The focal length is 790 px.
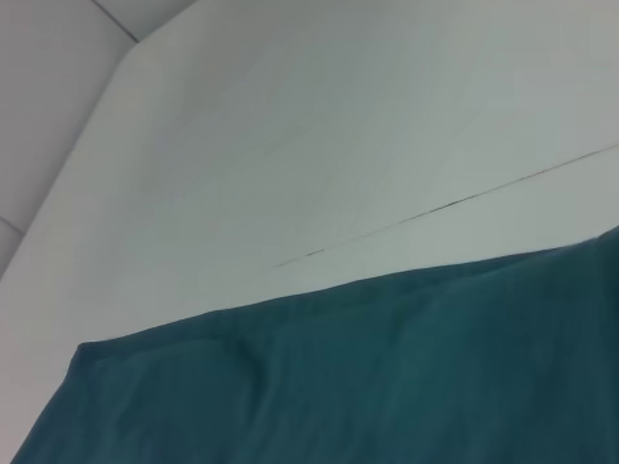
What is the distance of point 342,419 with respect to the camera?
42.3 centimetres

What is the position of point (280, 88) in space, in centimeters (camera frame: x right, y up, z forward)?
(-2.7, 13.5, 76.0)

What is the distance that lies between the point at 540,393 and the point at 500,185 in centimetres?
14.8

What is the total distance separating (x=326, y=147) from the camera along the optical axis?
0.63 metres

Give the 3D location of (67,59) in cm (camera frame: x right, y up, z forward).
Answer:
(-34.8, 24.8, 117.7)

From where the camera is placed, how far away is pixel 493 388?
14.29 inches

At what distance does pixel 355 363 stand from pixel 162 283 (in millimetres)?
285

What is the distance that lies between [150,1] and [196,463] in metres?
0.86

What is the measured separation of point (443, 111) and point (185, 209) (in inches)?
11.67

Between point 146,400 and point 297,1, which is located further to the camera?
point 297,1

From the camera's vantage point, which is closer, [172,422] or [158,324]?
[172,422]

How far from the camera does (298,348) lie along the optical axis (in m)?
0.49

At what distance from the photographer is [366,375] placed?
1.414ft

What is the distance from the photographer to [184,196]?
76.6cm

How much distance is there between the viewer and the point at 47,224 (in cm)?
101.8

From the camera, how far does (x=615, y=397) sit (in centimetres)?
31.9

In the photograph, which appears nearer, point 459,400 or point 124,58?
point 459,400
